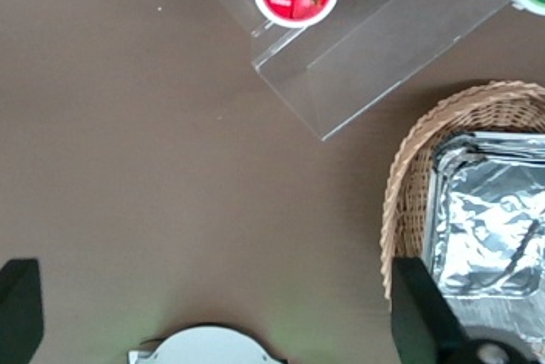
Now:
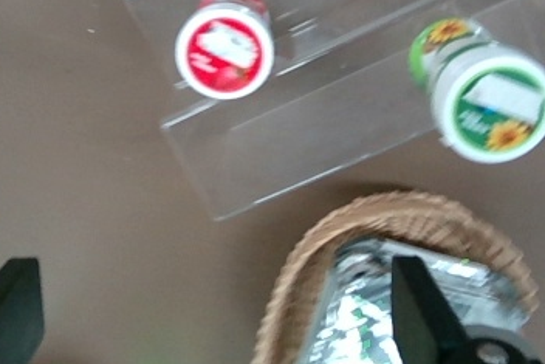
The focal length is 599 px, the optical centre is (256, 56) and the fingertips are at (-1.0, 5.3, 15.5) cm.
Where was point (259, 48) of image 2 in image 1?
out of view
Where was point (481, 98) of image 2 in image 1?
out of view
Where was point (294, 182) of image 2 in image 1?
[385, 87]
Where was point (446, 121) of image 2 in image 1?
out of view
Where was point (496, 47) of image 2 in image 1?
out of view
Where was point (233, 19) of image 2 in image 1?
out of view
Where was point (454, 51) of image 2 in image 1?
out of view
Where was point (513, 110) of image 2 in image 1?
out of view
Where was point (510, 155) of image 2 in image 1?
out of view
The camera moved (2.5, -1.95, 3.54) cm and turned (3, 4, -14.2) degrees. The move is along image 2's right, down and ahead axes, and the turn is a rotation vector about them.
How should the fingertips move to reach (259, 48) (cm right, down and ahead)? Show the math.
Match in image 1: out of view, so can't triangulate
Estimated depth: about 34.3 cm
Right of the camera = (x - centre x) * depth / focal length = (259 - 256) * 34.3 / 599 = 0.2 cm
Down from the camera = (y - centre y) * depth / focal length = (48 - 56) * 34.3 / 599 = -0.5 cm
Offset = (right, down, depth) - fingertips = (0.2, -0.5, 34.3) - (-1.0, 5.3, 15.5) = (1.2, -5.8, 18.8) cm
If I closed now, would that point be between the fingertips? no
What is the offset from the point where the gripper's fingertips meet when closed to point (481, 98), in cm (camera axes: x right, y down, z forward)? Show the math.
Match in image 1: out of view, so can't triangulate
Estimated depth: about 28.0 cm
Right of the camera = (x - centre x) * depth / focal length = (481 - 256) * 28.0 / 599 = 10.5 cm
Down from the camera = (y - centre y) * depth / focal length = (98 - 56) * 28.0 / 599 = 2.0 cm
Offset = (right, down, depth) - fingertips = (10.5, 2.0, 28.0) - (-1.0, 5.3, 15.5) = (11.5, -3.3, 12.5) cm
If I closed now, would that point be between the fingertips? no
